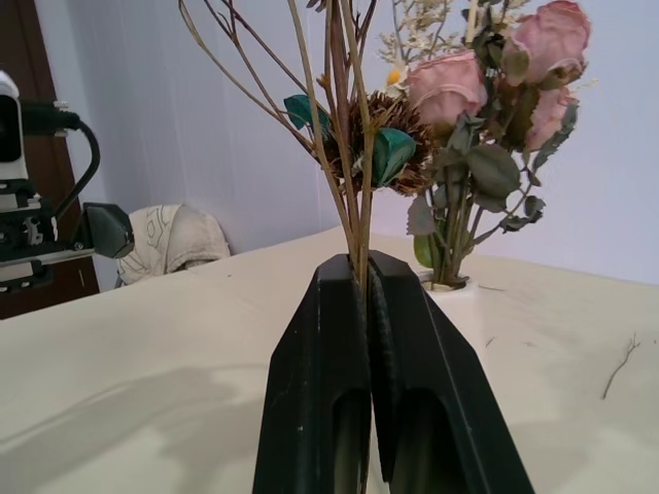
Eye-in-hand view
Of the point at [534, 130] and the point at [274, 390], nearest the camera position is the point at [274, 390].
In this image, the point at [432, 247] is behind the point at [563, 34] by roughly 4.9 cm.
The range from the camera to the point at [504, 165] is 21.2 cm.
